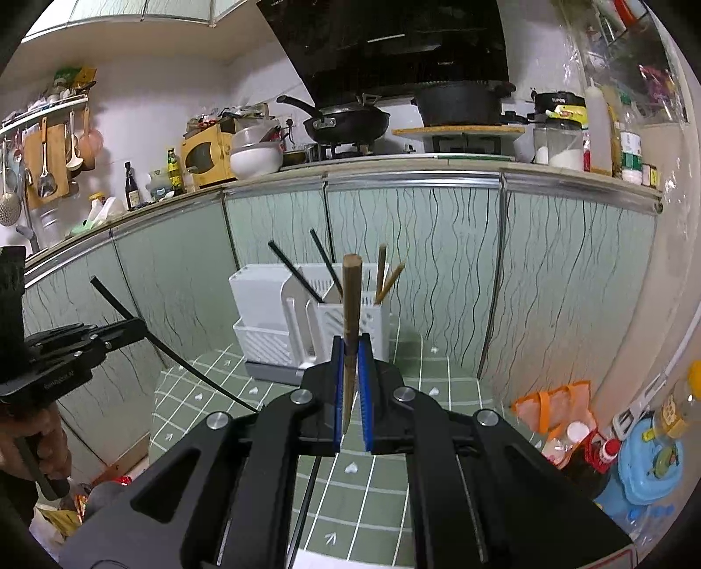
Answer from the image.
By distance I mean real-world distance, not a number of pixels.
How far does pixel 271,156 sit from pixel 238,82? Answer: roughly 108.7 cm
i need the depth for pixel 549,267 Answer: roughly 47.6 cm
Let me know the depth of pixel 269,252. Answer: roughly 88.3 cm
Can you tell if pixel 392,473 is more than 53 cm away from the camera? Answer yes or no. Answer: no
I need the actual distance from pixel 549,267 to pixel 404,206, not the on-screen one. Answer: roughly 37.0 cm
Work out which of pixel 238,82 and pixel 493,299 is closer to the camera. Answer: pixel 493,299
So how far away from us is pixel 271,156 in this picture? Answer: roughly 79.3 cm
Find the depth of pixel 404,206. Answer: roughly 60.8 cm
